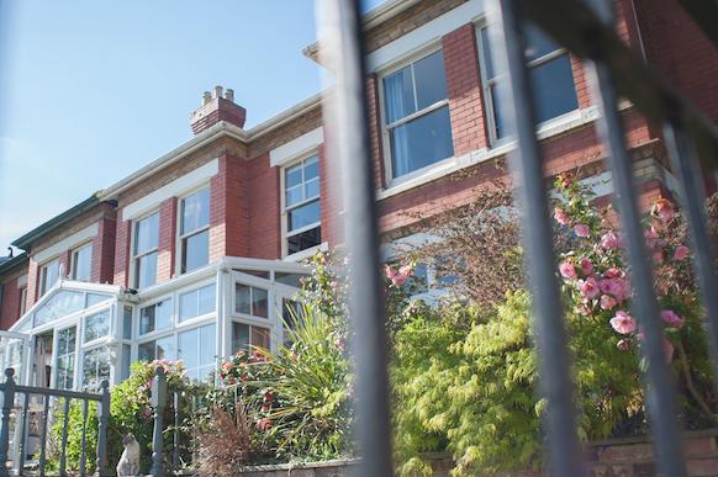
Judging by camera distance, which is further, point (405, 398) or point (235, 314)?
point (235, 314)

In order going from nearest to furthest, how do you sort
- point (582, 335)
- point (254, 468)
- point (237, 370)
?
point (582, 335), point (254, 468), point (237, 370)

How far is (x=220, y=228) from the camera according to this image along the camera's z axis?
12.4m

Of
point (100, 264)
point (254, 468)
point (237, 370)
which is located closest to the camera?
point (254, 468)

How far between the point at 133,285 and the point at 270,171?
3820 millimetres

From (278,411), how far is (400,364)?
2.09 metres

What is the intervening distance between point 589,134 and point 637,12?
6.22ft

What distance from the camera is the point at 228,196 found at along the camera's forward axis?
12610 millimetres

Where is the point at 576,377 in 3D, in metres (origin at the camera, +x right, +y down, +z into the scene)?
(1.28, 0.84, 4.48)

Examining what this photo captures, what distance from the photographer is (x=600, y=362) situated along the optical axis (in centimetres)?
447

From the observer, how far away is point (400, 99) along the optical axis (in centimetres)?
1102

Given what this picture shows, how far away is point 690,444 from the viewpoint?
4265mm

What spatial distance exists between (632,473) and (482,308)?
161cm

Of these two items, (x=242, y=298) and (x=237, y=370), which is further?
(x=242, y=298)

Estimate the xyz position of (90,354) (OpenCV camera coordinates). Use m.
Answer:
(-4.77, 2.06, 12.26)

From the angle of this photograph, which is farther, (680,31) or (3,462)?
(680,31)

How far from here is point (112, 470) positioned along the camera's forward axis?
876cm

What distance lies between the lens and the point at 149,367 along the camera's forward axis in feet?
30.9

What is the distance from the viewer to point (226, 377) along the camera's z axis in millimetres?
8318

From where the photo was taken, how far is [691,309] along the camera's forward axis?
15.9 feet

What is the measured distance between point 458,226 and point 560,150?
8.80 feet

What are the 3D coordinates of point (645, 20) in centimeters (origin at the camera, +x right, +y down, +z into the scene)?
(351, -270, 979)

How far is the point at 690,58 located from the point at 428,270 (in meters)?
4.10
